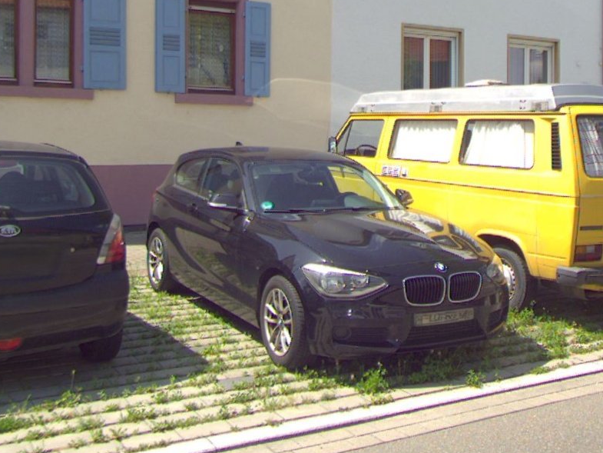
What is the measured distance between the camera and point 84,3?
11153mm

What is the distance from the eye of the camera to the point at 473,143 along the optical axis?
7.22 m

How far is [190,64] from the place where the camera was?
1268 centimetres

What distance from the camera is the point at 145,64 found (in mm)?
11749

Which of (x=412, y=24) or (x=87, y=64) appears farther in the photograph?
(x=412, y=24)

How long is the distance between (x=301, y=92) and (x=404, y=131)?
17.0 ft

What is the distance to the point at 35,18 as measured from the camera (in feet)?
37.5

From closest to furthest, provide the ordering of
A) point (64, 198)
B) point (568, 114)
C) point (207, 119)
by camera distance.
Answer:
1. point (64, 198)
2. point (568, 114)
3. point (207, 119)

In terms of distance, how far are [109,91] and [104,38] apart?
788 millimetres

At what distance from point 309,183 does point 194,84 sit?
5.75 metres

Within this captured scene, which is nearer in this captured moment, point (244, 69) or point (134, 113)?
point (134, 113)

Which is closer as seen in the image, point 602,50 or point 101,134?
point 101,134

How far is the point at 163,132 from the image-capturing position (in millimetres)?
12004

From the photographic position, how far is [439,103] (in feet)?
24.9

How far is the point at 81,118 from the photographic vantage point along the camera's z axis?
11.4 meters

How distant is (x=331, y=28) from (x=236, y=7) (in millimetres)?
1871

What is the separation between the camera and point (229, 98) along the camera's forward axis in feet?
41.0

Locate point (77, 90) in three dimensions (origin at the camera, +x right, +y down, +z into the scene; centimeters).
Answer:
(-334, -196, 1126)

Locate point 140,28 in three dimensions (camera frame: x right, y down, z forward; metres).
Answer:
(-2.51, -2.98, 11.66)

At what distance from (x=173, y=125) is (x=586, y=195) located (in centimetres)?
747

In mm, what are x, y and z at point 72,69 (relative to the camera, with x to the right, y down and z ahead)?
(-3411, -2256, 11228)

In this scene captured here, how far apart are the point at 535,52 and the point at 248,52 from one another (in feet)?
24.1

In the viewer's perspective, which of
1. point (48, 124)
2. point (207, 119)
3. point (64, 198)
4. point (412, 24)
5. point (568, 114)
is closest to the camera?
point (64, 198)
